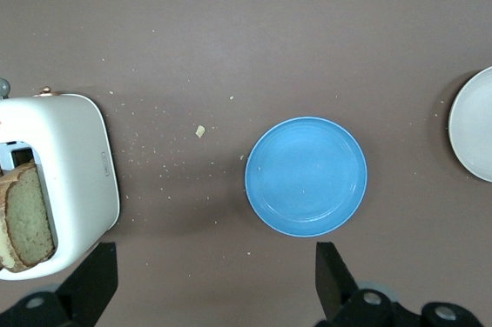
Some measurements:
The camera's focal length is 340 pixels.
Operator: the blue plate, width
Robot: 7.8in
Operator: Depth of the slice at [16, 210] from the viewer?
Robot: 13.8in
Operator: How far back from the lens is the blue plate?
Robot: 22.1in
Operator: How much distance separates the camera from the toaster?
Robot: 16.0in
